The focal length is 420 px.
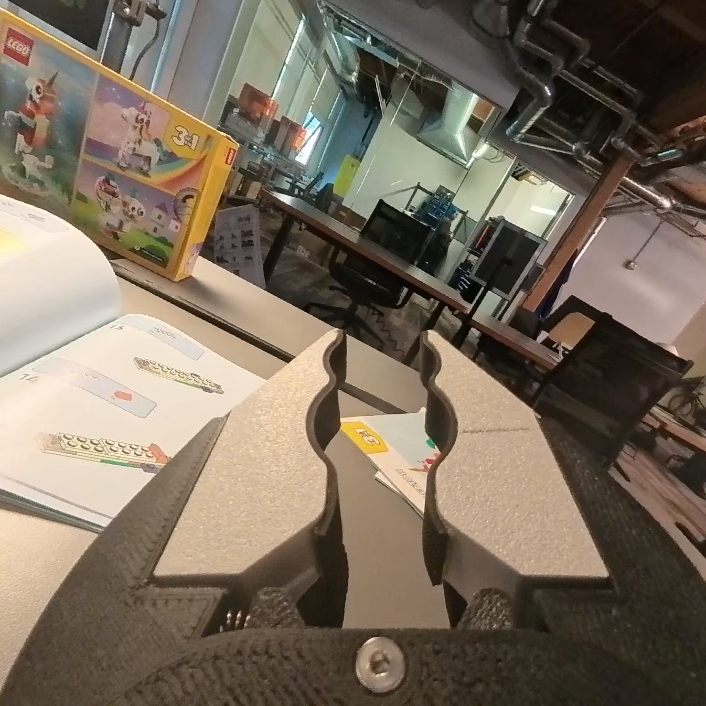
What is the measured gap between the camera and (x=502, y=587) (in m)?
0.061

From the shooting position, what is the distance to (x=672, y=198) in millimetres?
4599

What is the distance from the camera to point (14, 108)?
1.288 ft

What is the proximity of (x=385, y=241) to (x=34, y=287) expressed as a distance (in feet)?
10.179

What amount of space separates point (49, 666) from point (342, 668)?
3.8 centimetres

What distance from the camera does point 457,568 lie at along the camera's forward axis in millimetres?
69

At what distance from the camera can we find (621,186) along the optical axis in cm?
470.4

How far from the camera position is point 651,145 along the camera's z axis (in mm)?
4342

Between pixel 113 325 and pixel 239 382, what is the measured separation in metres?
0.086

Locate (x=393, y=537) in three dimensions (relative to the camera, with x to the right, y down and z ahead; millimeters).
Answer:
(25, 107, 236)

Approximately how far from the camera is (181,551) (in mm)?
68

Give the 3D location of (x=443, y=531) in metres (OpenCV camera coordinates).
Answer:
(0.015, 0.030, 0.068)

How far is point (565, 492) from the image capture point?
73 millimetres

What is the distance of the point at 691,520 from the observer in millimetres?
3266

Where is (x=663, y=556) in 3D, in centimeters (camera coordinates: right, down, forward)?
(4.9, 3.2, 6.1)

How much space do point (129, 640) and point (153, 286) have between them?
38.1cm
